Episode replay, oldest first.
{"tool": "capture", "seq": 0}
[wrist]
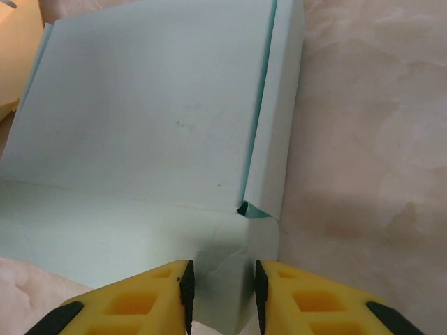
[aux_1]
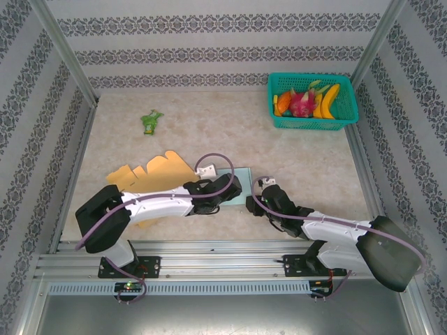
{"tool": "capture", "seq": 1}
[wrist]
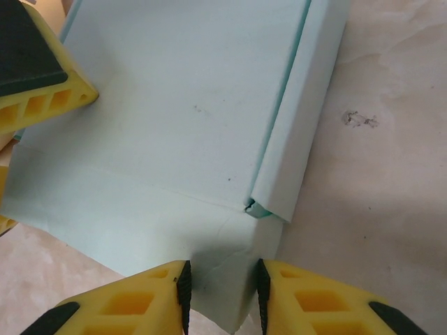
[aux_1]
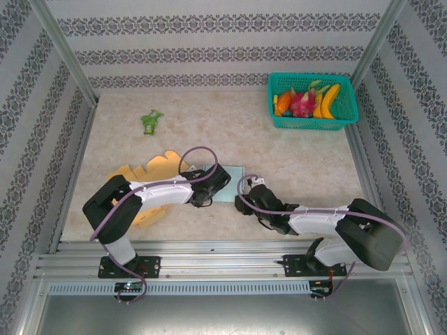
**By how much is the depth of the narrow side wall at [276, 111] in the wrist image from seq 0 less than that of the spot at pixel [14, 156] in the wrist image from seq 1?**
51 mm

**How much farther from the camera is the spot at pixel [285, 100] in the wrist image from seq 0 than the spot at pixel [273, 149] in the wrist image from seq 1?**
23 mm

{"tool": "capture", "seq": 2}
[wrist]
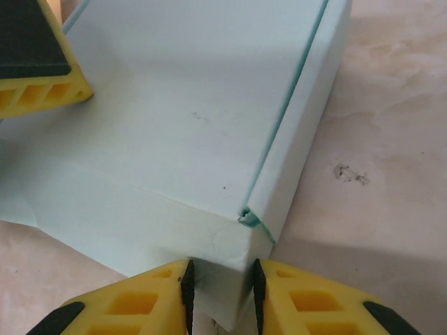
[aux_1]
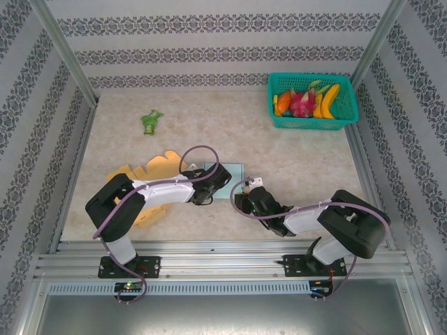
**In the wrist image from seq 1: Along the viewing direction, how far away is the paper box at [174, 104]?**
109 mm

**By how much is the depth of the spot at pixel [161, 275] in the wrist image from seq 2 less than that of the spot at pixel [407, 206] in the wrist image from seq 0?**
27 mm

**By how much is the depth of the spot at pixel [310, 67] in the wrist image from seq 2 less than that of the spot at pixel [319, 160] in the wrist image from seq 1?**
21 mm

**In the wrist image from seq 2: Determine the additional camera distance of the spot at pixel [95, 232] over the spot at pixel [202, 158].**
22 mm

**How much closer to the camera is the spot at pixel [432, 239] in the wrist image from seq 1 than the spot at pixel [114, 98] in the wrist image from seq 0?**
33 mm

